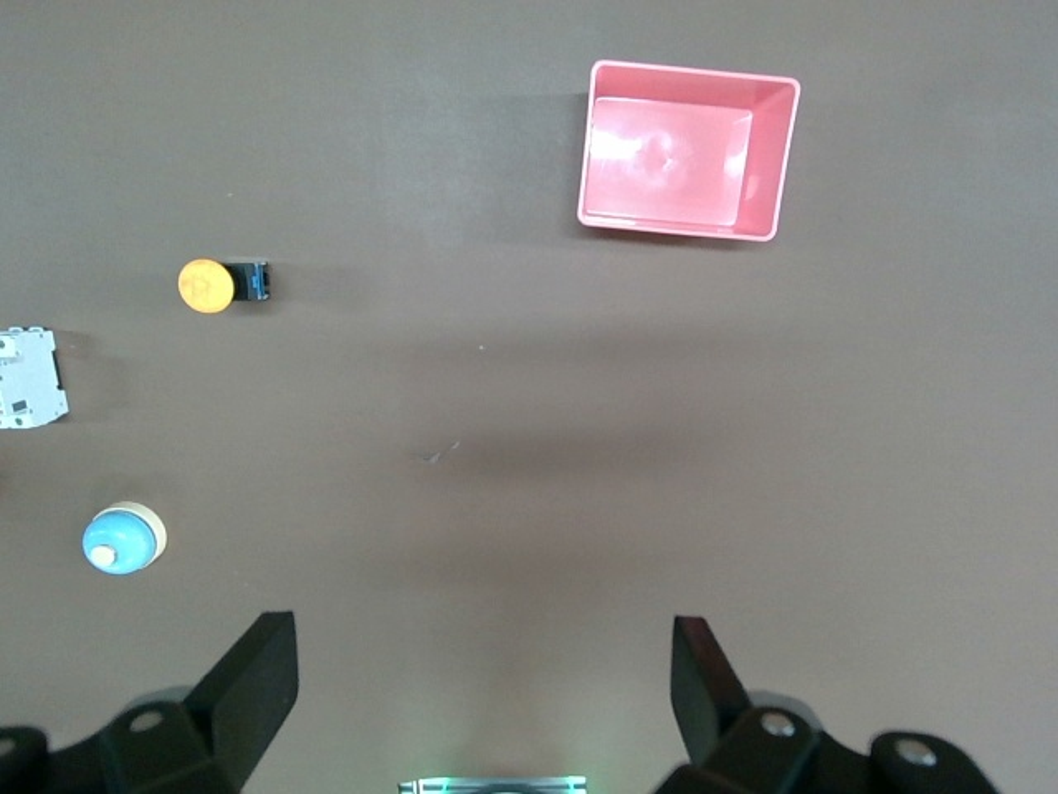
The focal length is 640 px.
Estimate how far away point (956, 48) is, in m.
0.491
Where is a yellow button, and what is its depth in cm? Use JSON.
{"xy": [207, 285], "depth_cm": 46.3}
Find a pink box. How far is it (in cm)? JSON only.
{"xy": [685, 144], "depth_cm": 50.8}
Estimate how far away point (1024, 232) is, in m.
0.528
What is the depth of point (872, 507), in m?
0.590
